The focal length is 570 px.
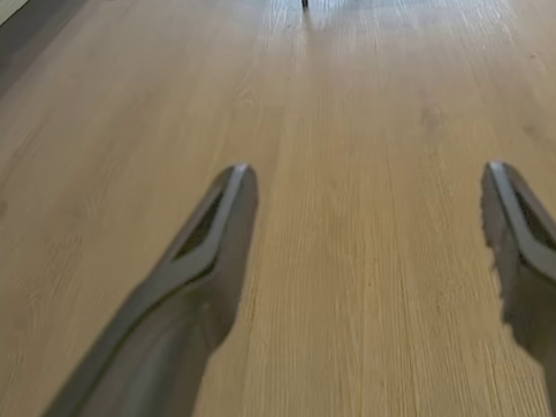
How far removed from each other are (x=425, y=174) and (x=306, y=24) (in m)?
0.59

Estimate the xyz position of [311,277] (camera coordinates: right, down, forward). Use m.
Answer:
(0.044, 0.087, 0.760)

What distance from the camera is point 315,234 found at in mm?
809

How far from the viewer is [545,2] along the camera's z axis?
1.13 m

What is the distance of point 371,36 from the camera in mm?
1168

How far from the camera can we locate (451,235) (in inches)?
29.37

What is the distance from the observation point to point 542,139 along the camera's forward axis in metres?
0.83

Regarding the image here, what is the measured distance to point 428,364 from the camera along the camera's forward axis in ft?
2.08

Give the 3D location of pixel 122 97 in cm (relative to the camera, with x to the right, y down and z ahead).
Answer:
(-31.1, -22.7, 117.9)

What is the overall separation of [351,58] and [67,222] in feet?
1.94

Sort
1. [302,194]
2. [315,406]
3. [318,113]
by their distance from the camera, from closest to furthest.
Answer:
[315,406], [302,194], [318,113]

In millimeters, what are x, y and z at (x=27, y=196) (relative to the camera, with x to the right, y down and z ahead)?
(-409, -26, 1017)

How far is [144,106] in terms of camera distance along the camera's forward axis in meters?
1.14

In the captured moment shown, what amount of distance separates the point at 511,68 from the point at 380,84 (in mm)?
252

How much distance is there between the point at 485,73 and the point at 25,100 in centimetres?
94.0

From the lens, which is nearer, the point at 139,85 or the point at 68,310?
the point at 68,310

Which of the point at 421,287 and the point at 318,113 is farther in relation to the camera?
the point at 318,113

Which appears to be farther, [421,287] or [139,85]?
[139,85]

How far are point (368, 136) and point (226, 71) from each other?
392mm

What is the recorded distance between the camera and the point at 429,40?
1.11 metres

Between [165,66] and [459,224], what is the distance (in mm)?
763

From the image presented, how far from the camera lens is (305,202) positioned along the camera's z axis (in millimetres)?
861

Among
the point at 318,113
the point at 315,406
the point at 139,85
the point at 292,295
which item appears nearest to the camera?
the point at 315,406
